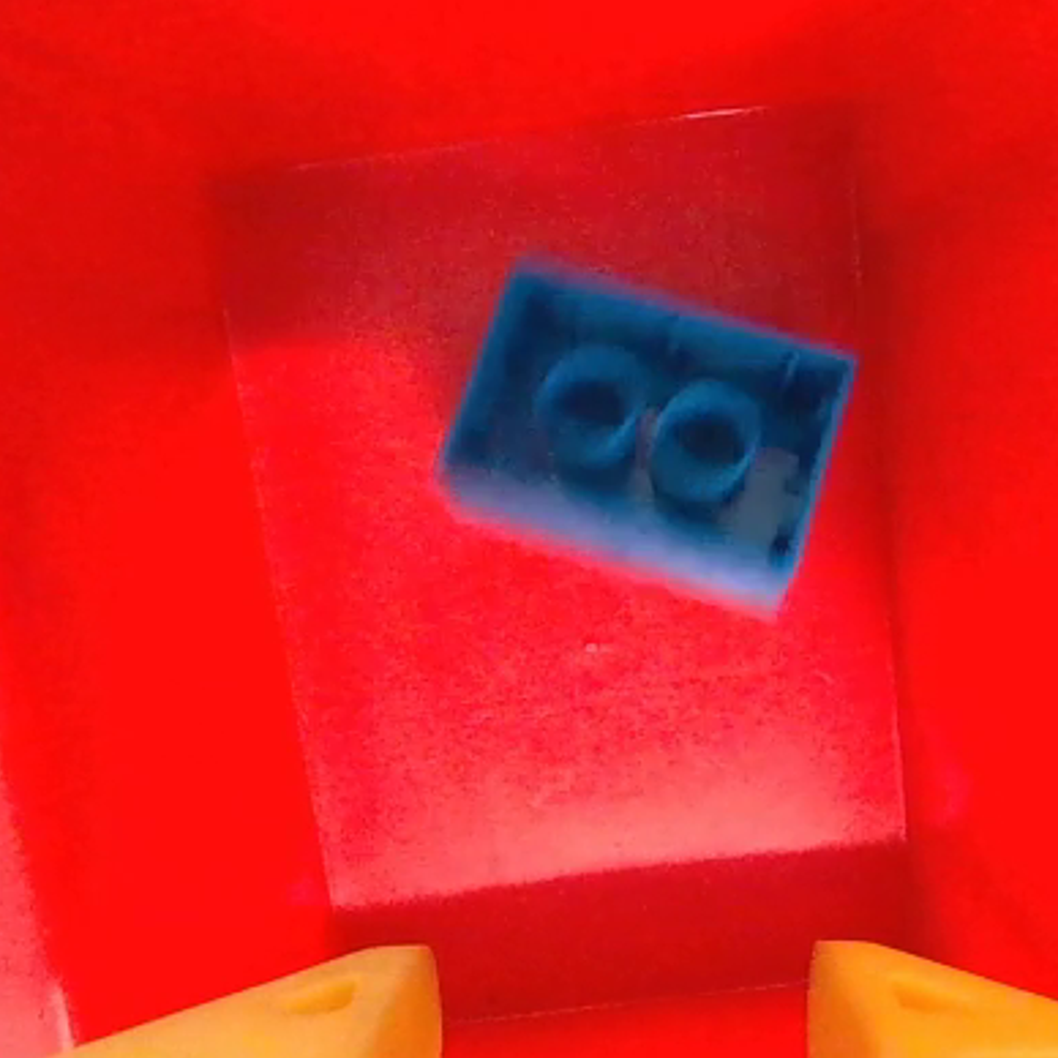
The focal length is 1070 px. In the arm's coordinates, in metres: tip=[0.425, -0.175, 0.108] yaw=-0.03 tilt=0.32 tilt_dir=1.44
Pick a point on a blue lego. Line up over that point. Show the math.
Blue lego: at (642, 429)
Where the gripper would land: (603, 750)
Gap right in the picture: about 0.005 m
Gap up in the picture: about 0.051 m
Picture right, in the arm's axes = (cos(yaw), sin(yaw)) = (cos(-0.03), sin(-0.03)) = (1.000, -0.030)
Picture up, in the arm's axes = (-sin(yaw), cos(yaw)) = (0.030, 1.000)
Move = gap right * picture right + gap up * picture up = 0.005 * (1.000, -0.030) + 0.051 * (0.030, 1.000) = (0.007, 0.051) m
Target = tip + move = (0.425, -0.175) + (0.007, 0.051) = (0.432, -0.124) m
Distance to move = sqrt(0.007^2 + 0.051^2) = 0.051 m
Lined up to begin with (within 0.02 m)? 0.051 >= 0.02, so no
